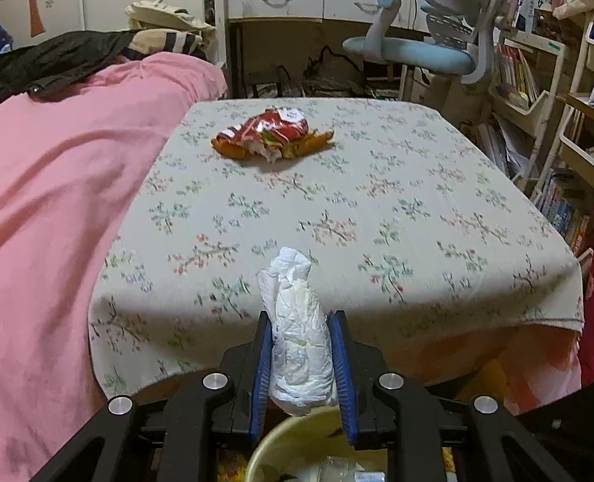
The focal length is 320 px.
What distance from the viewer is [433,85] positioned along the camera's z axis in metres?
1.082

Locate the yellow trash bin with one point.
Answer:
[261,472]

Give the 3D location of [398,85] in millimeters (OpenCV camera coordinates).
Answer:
(576, -891, 1578)

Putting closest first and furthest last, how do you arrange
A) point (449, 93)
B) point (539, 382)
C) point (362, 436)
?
point (362, 436)
point (539, 382)
point (449, 93)

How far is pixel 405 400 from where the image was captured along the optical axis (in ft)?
0.222

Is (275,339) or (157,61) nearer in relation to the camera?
(275,339)

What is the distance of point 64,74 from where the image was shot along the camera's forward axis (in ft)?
1.731

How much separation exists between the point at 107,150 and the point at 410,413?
404mm

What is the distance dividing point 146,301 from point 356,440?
0.651ft

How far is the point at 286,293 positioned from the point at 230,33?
145.1 cm

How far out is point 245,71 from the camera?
1648 millimetres

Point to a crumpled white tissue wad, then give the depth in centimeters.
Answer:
(297, 334), 10.4 centimeters

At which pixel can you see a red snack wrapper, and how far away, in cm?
(274,134), 34.5 cm

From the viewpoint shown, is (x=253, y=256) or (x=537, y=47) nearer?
(x=253, y=256)

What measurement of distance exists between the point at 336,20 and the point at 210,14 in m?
0.539

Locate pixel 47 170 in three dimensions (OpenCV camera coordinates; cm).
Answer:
(-27.5, -7.8, 26.0)

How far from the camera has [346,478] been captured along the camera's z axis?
0.378 metres

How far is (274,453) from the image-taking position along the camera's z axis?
12.13 inches

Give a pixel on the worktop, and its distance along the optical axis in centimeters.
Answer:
(405, 226), 28.8 centimeters

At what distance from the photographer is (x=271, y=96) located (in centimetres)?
150.3

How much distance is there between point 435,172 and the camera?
37.7 centimetres

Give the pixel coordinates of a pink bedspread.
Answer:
[21, 216]
